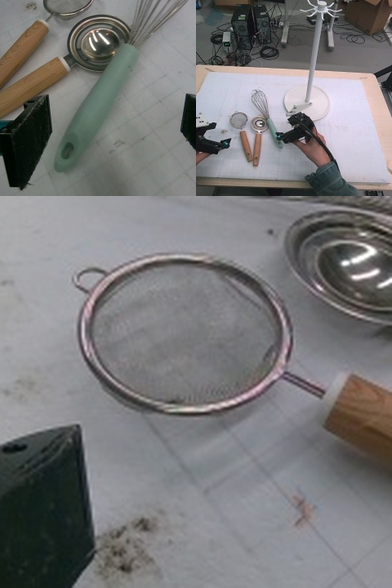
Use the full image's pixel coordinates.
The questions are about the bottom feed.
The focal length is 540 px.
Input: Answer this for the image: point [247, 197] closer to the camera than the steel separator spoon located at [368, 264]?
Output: no
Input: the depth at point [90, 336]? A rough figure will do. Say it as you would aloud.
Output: eighteen centimetres
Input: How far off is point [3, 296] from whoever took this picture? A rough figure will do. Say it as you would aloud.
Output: twenty-three centimetres
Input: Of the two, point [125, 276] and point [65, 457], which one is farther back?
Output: point [125, 276]
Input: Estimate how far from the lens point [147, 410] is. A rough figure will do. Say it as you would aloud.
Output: seventeen centimetres
